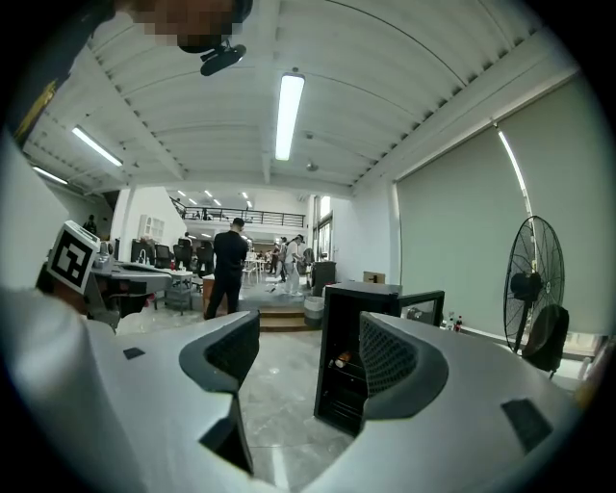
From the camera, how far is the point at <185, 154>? about 1.95m
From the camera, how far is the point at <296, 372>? about 1.25m
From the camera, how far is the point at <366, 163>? about 2.32m
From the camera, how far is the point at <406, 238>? about 2.04m
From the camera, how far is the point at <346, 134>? about 1.70m
